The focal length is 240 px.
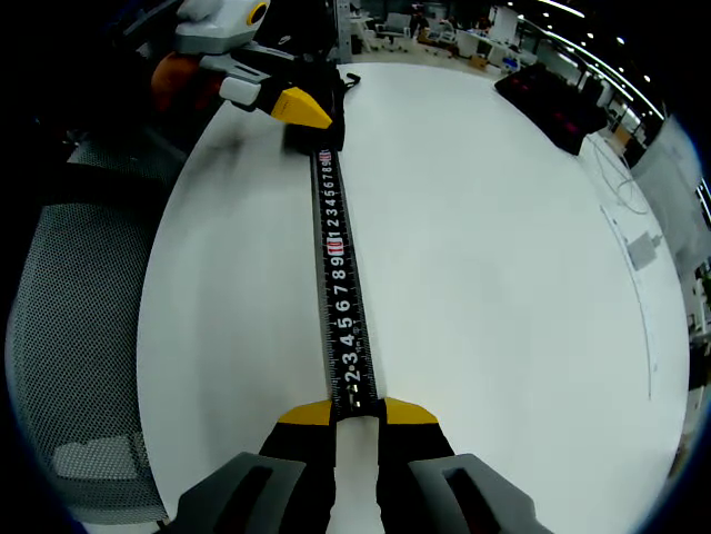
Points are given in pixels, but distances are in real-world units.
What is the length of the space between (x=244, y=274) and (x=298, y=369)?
0.267 ft

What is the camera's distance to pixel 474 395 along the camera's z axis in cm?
12.4

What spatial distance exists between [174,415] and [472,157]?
365mm

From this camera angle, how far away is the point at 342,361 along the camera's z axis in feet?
0.371

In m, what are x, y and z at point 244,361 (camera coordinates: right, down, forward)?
(-0.075, 0.051, 0.139)

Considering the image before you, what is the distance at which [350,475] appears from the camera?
0.358 ft

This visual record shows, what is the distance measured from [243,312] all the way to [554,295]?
24.3 cm

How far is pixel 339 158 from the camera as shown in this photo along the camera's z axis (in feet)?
0.669

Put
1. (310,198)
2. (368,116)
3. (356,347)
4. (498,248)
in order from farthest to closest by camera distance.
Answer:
(368,116), (310,198), (498,248), (356,347)

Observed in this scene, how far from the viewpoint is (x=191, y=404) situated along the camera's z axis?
0.126 m

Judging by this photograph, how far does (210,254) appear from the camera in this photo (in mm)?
172

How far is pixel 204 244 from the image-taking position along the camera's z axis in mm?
176

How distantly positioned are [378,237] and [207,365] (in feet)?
0.514

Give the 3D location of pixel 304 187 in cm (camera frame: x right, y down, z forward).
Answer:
(-4.6, -8.5, 19.1)

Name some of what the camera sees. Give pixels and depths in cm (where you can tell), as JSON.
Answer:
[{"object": "numbered blade", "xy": [339, 278], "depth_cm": 13.3}, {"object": "mesh chair", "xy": [78, 335]}, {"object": "case", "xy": [324, 139], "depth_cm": 19.3}]

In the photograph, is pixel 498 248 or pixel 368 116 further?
pixel 368 116

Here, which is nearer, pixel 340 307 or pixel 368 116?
pixel 340 307

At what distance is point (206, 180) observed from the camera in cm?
21.1
